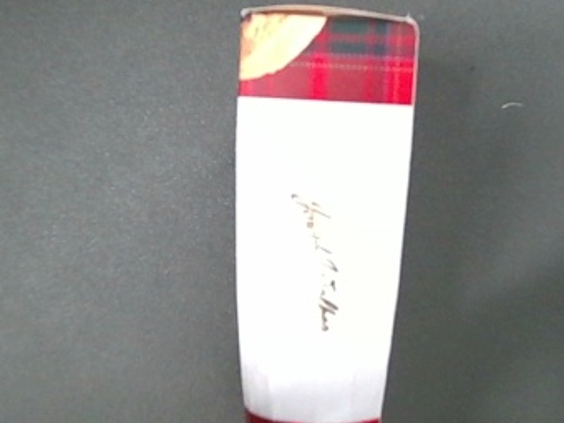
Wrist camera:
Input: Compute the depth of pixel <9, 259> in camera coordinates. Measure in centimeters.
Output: approx. 25.1 centimeters
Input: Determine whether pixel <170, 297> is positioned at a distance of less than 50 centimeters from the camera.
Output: yes
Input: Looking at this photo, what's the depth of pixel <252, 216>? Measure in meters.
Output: approx. 0.145 meters
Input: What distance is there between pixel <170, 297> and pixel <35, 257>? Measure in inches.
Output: approx. 2.1 inches
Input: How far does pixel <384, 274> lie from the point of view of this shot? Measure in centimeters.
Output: approx. 14.1 centimeters
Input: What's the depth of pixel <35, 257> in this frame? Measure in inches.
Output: approx. 9.8 inches
